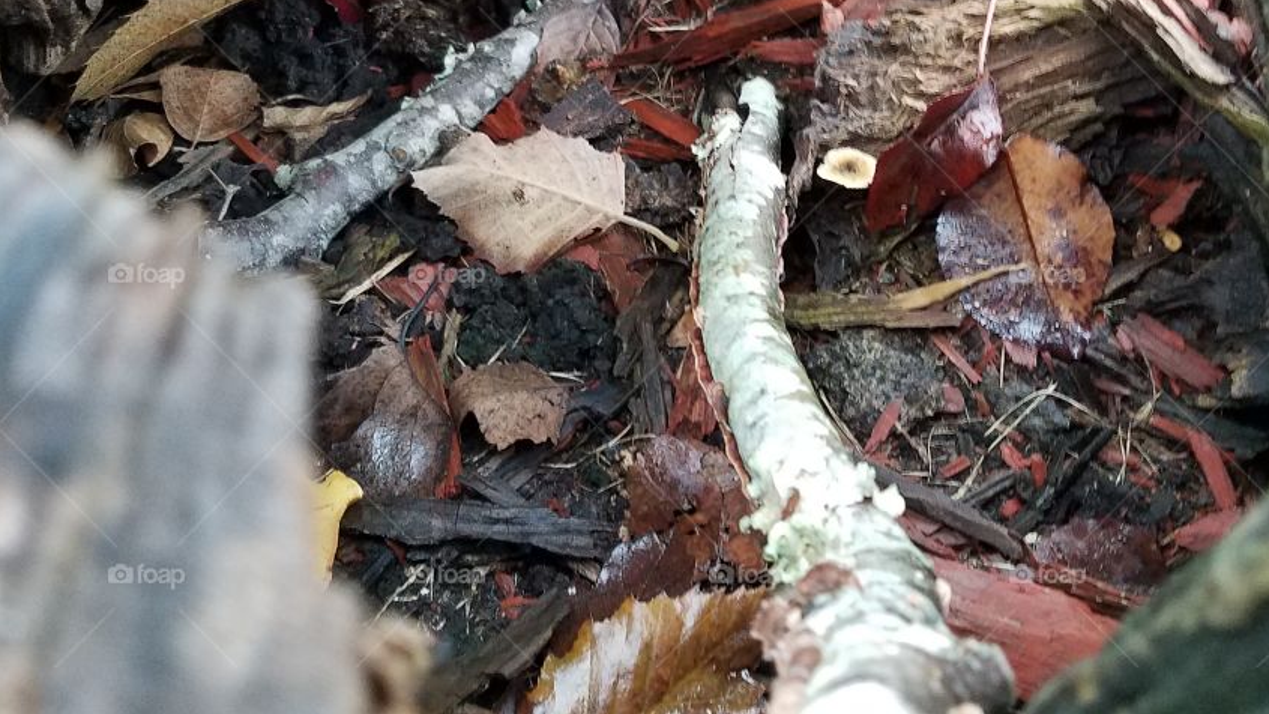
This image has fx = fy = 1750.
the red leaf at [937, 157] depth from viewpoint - 43.7 centimeters
